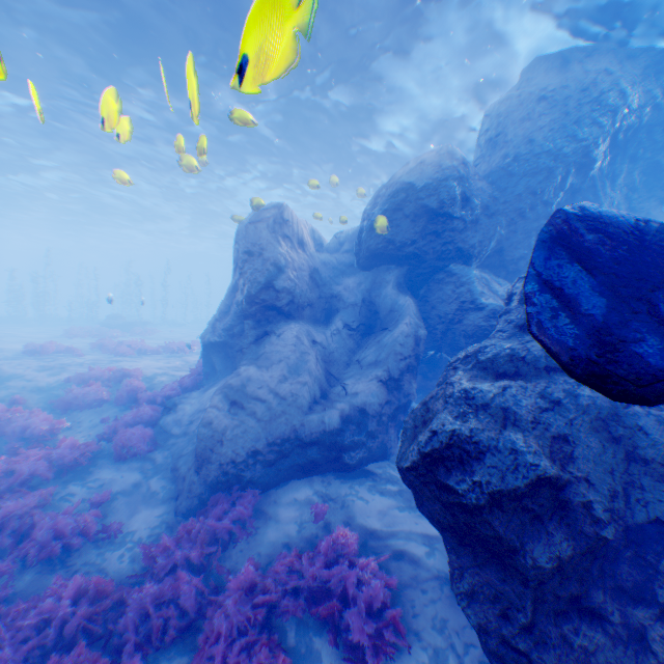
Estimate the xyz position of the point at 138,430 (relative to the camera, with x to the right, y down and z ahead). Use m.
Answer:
(-5.62, 2.85, 9.65)

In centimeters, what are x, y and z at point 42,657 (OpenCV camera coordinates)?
(-444, 498, 509)

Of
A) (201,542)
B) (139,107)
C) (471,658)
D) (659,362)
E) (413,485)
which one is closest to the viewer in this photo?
(659,362)

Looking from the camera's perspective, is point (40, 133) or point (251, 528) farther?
point (40, 133)

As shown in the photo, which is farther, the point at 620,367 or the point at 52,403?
the point at 52,403

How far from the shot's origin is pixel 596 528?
3639 mm

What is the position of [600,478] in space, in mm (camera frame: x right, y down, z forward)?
(3189, 1745, 3947)

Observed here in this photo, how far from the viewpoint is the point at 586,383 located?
2.46 metres

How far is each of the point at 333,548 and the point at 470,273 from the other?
26.1ft

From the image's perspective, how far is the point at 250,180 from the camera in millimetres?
25312

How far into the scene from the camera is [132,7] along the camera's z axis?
35.8ft

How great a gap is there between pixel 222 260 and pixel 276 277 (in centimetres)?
6877

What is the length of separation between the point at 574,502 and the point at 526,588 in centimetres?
108

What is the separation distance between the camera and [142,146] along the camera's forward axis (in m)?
20.8

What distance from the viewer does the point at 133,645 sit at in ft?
17.0

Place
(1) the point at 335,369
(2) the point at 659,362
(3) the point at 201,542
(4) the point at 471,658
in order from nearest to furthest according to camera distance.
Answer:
(2) the point at 659,362 → (4) the point at 471,658 → (3) the point at 201,542 → (1) the point at 335,369

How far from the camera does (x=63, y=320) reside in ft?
132

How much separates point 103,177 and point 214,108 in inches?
638

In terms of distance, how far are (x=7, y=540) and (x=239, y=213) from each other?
3269 centimetres

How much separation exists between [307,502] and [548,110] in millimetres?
14023

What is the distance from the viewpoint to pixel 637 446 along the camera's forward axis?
4137mm

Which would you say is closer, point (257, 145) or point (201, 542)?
point (201, 542)

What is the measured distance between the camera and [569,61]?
11539 millimetres
